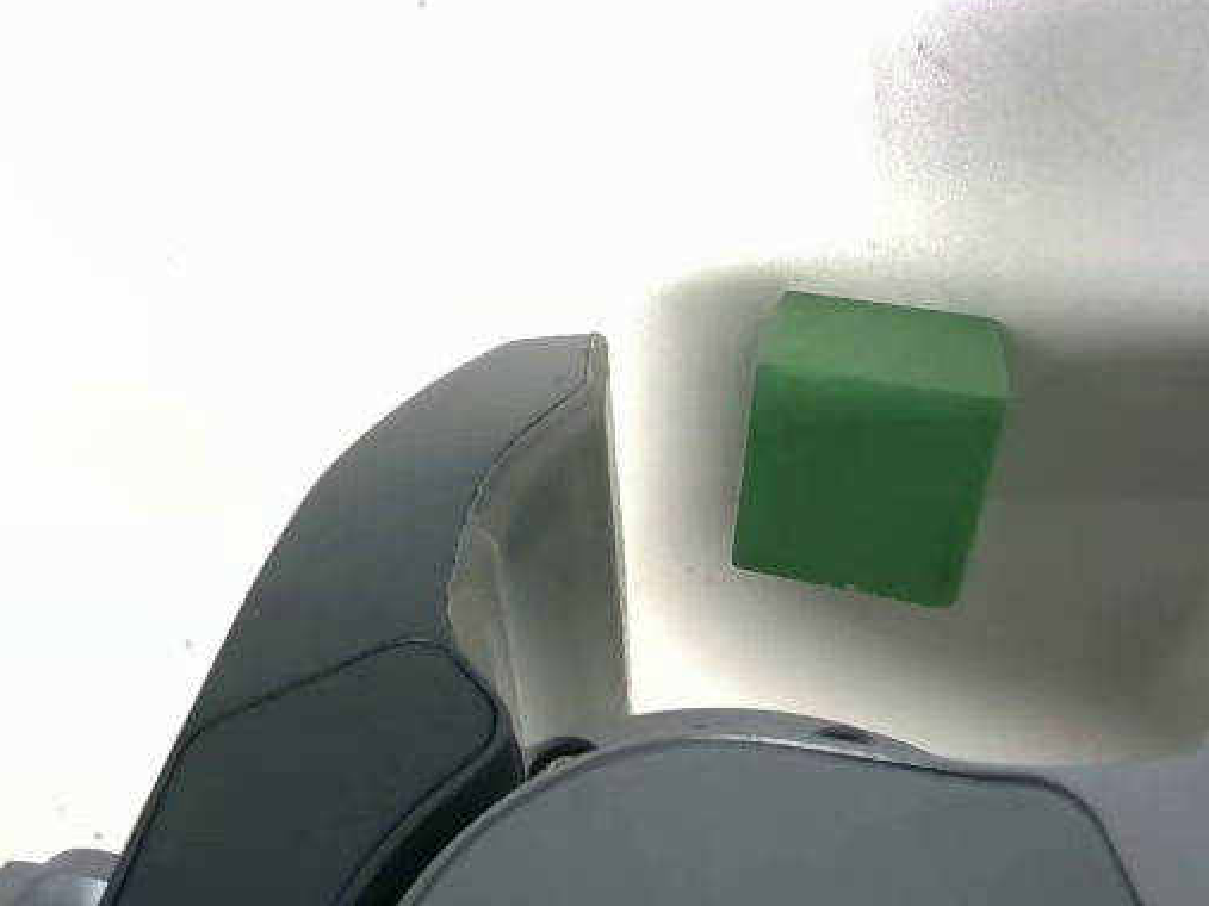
What's the actual width across the green cube, in cm? Answer in a sentence. The green cube is roughly 3.9 cm across.
